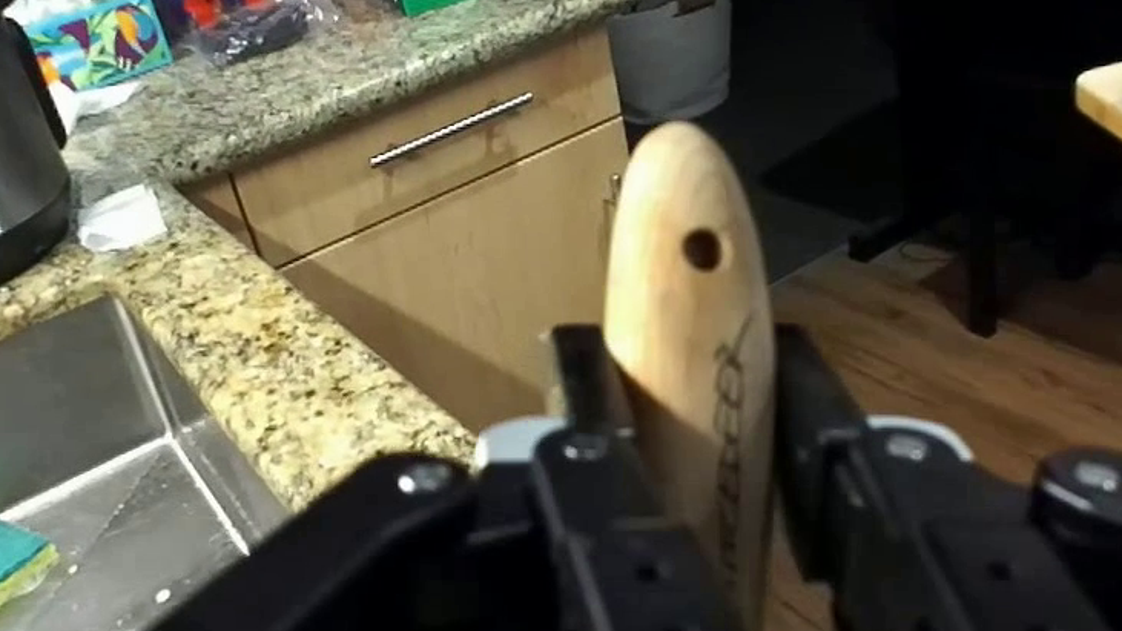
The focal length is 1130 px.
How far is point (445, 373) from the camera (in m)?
1.312
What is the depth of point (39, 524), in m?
0.849
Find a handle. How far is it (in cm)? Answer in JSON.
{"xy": [686, 303], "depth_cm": 14.9}
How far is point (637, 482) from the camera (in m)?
0.126
